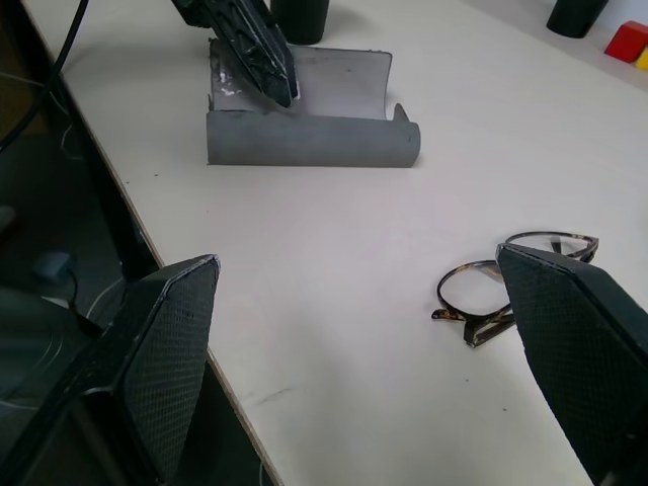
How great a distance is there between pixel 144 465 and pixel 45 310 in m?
0.452

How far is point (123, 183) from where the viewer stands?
258 mm

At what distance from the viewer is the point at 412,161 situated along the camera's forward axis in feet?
1.005

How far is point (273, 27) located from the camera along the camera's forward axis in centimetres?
28.2

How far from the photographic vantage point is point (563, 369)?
74 millimetres

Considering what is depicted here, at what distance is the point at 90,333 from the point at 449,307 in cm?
43.8

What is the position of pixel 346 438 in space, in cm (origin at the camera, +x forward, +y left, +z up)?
(16.6, -1.1, -8.4)

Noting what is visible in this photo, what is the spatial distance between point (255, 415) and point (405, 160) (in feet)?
0.703

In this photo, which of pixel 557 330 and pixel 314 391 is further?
pixel 314 391

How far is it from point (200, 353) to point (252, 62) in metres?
0.248

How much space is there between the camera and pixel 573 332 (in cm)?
7.1

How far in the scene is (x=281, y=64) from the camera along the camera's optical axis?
28.1 centimetres

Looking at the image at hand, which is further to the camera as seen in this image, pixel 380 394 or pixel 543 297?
pixel 380 394

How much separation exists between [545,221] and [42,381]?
0.504 metres

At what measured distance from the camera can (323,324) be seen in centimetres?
20.4

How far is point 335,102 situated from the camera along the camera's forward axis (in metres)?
0.339

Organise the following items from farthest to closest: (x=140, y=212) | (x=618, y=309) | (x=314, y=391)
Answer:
(x=140, y=212), (x=314, y=391), (x=618, y=309)

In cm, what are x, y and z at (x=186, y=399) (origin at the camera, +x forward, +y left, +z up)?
(7.6, 2.6, -3.1)

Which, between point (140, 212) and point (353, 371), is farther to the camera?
point (140, 212)

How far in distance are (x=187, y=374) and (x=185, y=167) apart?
0.729 feet

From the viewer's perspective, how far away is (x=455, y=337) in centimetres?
20.7

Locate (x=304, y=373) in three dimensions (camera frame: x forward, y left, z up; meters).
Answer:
(0.185, 0.007, -0.062)

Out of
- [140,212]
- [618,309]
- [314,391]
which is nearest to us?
[618,309]
